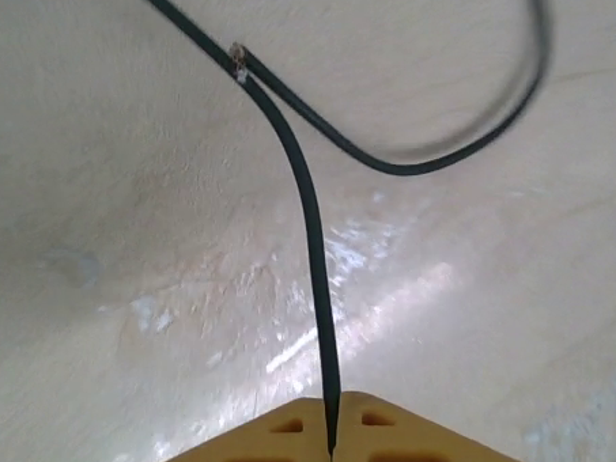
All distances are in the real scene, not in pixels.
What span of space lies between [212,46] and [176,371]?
0.281ft

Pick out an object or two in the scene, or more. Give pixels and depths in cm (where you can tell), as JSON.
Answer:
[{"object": "black cable", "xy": [318, 272]}, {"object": "table", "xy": [101, 175], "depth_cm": 13.1}]

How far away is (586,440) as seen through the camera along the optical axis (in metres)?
0.196

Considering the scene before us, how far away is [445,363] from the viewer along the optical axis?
0.171m

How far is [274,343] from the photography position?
5.95 inches

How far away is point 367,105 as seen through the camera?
0.149 meters

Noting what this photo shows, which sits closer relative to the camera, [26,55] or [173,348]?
[26,55]

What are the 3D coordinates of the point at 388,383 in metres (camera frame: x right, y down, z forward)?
(0.025, 0.048, 0.165)

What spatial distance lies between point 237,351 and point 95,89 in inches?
3.03

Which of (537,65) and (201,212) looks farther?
(537,65)

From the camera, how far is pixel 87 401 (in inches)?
5.43

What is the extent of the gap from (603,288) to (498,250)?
50 mm

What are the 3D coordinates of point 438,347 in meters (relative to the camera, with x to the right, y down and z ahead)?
(0.042, 0.037, 0.169)

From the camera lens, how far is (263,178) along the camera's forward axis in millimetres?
143

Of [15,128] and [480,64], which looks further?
[480,64]

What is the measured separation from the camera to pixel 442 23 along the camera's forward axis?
15.2cm

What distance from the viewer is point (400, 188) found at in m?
0.156

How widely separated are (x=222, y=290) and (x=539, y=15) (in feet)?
0.420
